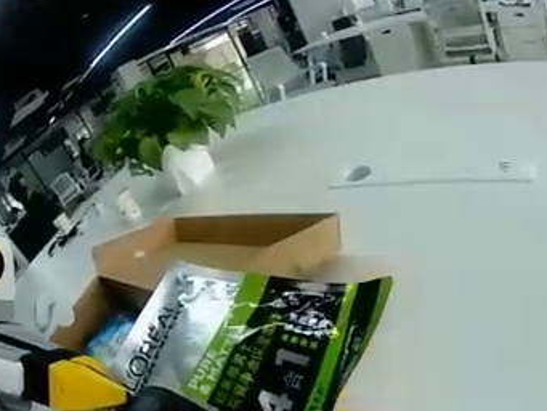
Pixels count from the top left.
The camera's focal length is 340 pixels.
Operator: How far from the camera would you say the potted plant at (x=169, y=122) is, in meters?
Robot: 0.687m
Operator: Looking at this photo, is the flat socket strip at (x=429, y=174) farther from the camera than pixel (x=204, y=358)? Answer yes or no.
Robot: yes
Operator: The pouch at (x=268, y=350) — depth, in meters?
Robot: 0.146m
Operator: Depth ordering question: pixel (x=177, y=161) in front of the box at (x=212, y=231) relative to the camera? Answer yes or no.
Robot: no
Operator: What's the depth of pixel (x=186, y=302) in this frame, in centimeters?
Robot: 19.2cm
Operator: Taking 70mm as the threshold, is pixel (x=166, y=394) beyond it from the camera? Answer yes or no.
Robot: yes
